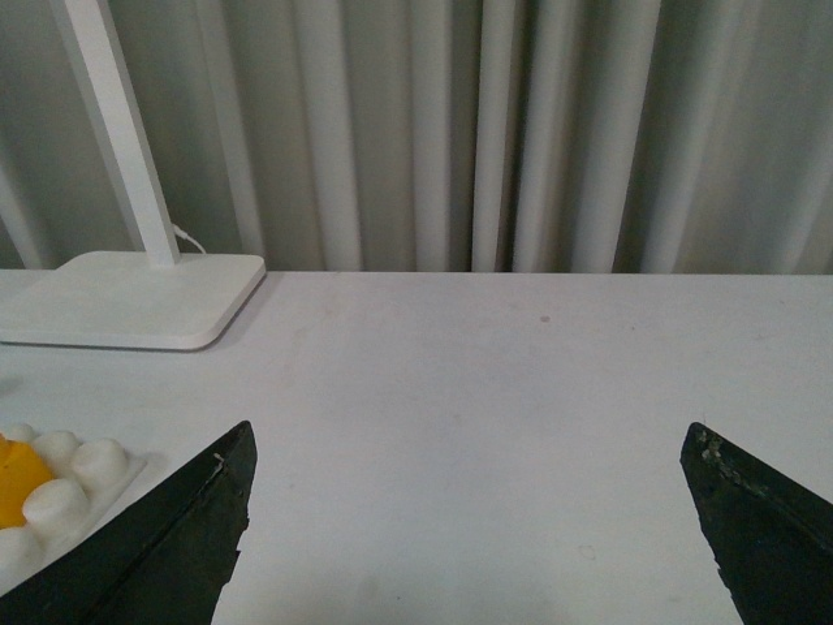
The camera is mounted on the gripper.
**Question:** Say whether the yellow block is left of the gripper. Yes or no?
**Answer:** Yes.

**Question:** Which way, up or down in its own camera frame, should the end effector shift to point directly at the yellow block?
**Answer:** Down, as the camera sees it.

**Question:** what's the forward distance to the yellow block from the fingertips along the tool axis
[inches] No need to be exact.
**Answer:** Roughly 5 in.

